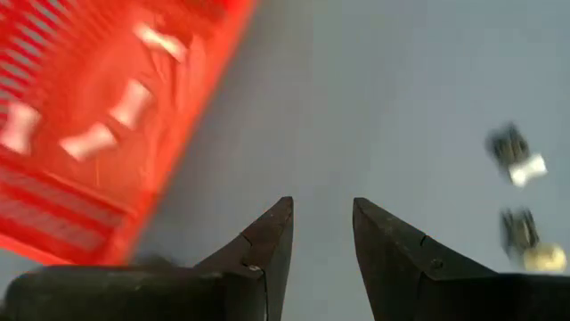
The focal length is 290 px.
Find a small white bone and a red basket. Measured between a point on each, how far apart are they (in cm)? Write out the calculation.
Small white bone: pixel (126, 111), depth ≈ 16.8 cm
Red basket: pixel (80, 61), depth ≈ 16.7 cm
Difference across the image ≈ 4.0 cm
Depth difference = 16.8 − 16.7 = 0.1 cm
Straight-line distance = √(difference across the image² + depth difference²) = √(4.0² + 0.1²) = 4.0 cm
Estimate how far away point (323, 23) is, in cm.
18.9
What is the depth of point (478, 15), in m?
0.204
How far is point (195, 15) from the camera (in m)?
0.176
